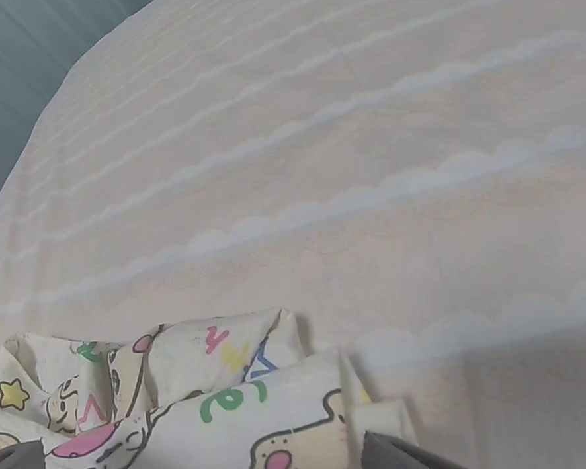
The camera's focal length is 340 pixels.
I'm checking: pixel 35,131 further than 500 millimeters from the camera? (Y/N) Y
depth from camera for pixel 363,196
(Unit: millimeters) 178 millimeters
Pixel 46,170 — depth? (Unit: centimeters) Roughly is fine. 44 centimeters
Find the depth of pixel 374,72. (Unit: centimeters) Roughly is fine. 23 centimeters
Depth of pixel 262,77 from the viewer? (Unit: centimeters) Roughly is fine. 29 centimeters
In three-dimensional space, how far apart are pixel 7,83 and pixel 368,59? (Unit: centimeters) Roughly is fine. 172 centimeters
